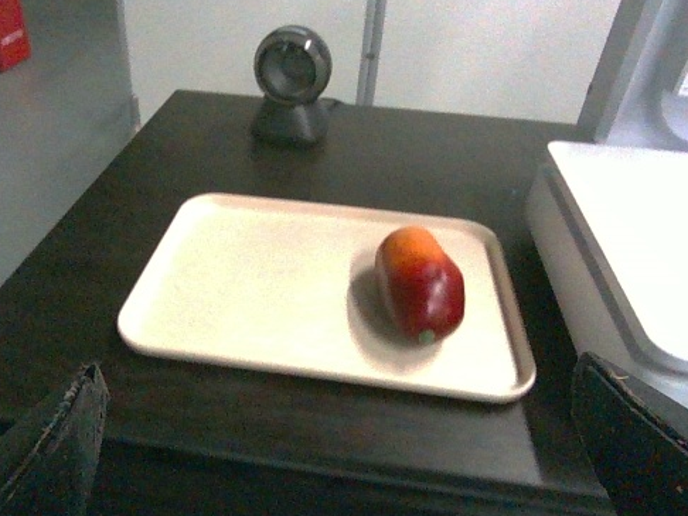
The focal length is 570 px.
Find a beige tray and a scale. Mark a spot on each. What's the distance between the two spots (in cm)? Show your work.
Beige tray: at (254, 283), depth ≈ 47.9 cm
Scale: at (663, 79), depth ≈ 53.3 cm
Gap in the image plane ≈ 42.6 cm
Depth gap = 53.3 - 47.9 = 5.4 cm
Straight-line distance = √(gap in the image plane² + depth gap²) = √(42.6² + 5.4²) = 42.9 cm
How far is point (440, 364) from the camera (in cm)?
41.0
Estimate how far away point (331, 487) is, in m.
0.35
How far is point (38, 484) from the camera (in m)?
0.08
